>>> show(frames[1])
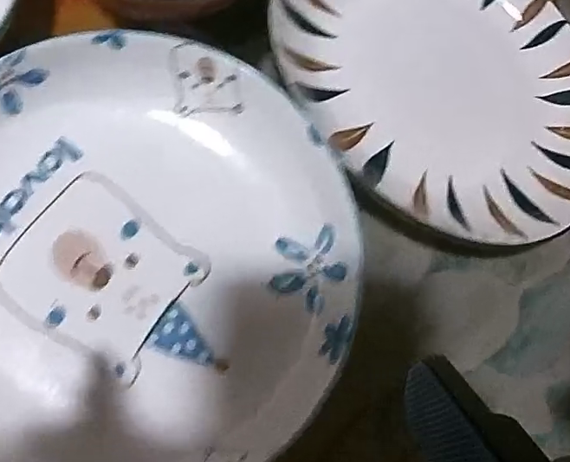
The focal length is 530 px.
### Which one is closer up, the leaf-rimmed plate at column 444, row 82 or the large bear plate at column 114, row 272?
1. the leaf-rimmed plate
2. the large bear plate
2. the large bear plate

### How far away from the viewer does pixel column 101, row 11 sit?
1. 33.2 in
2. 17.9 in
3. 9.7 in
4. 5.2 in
3. 9.7 in

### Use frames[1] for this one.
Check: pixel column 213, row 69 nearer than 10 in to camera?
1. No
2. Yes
2. Yes

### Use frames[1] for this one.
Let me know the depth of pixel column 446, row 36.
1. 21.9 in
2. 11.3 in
2. 11.3 in

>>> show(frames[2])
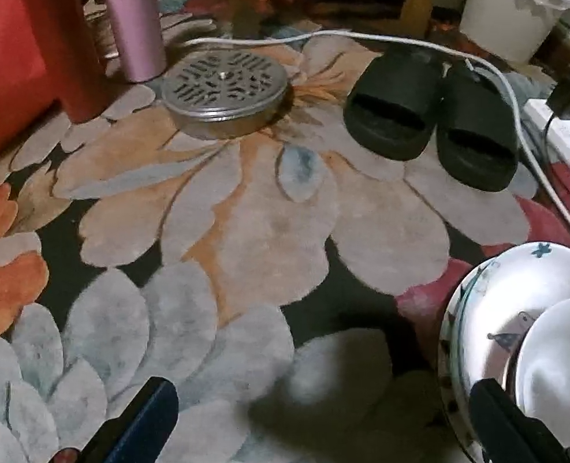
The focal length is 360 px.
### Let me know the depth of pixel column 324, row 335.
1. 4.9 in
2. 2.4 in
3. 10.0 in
3. 10.0 in

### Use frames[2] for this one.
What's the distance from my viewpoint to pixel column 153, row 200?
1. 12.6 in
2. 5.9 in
1. 12.6 in

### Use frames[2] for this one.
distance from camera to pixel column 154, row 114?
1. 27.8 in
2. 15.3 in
2. 15.3 in

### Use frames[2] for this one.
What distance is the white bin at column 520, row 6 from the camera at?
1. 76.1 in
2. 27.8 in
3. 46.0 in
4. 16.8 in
4. 16.8 in

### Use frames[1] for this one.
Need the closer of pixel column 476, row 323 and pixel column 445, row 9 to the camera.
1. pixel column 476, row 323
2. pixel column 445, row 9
1. pixel column 476, row 323

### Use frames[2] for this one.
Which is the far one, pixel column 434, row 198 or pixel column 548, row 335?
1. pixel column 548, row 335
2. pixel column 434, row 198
2. pixel column 434, row 198

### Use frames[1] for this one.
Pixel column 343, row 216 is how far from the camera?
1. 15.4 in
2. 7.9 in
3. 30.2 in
2. 7.9 in

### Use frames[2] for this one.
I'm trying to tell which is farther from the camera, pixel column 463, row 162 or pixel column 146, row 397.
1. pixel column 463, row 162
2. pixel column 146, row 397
1. pixel column 463, row 162

